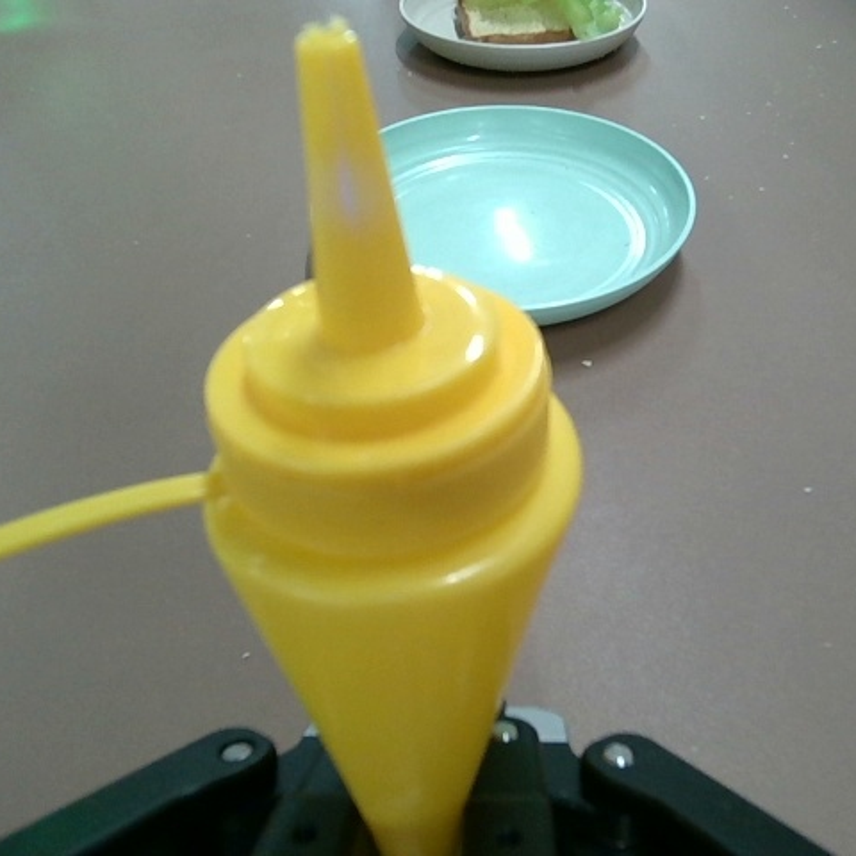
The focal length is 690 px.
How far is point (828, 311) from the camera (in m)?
0.333
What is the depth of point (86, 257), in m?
0.369
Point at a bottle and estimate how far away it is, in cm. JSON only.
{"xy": [393, 535], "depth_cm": 6.8}
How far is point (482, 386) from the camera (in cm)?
7.0
